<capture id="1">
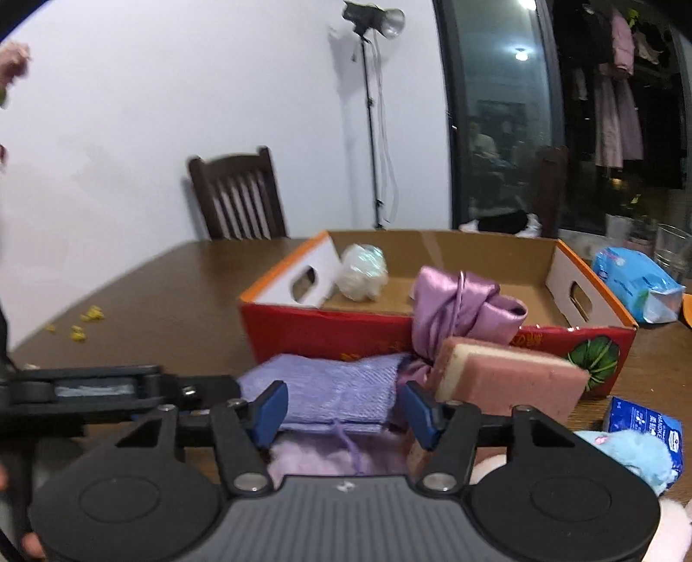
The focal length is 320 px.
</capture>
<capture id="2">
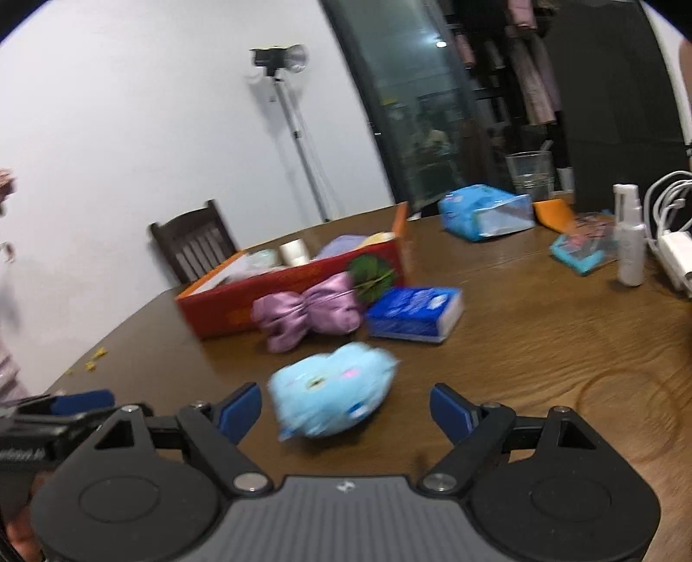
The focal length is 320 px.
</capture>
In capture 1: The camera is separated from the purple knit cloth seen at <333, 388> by 7 inches.
